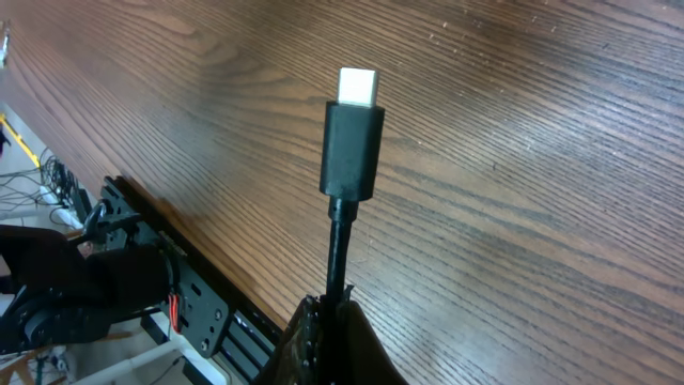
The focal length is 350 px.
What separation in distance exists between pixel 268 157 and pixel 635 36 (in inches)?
10.48

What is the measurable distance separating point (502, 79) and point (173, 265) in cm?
33.0

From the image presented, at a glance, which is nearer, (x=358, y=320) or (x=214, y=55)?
(x=358, y=320)

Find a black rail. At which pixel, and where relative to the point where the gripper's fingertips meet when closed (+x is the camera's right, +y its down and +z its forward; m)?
[183, 289], offset (-0.156, 0.064, 0.251)

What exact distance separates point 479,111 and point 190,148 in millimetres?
292

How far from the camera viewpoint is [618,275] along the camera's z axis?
7.65 inches

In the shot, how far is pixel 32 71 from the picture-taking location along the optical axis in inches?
22.34

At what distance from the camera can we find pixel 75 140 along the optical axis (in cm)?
50.7

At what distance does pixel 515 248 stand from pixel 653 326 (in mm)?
77

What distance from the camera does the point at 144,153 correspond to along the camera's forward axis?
16.48 inches

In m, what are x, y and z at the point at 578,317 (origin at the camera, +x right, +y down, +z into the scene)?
(0.143, 0.075, 0.205)

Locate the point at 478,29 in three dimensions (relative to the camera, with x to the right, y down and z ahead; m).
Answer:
(0.090, -0.105, 0.224)

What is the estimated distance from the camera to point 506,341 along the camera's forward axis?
0.226 meters

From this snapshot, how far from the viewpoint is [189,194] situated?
37.9cm

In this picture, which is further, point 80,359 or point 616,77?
point 80,359

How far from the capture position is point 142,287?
1.029 feet

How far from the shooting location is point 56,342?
25.3 centimetres
